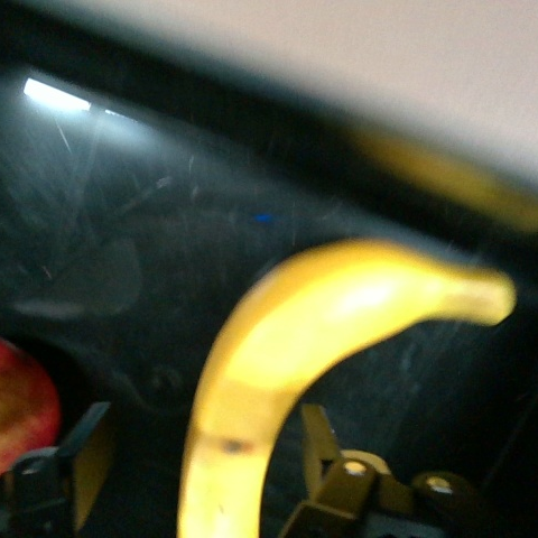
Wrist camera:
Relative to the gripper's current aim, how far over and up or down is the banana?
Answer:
4.5 cm to the right and 5.6 cm up in the gripper frame.
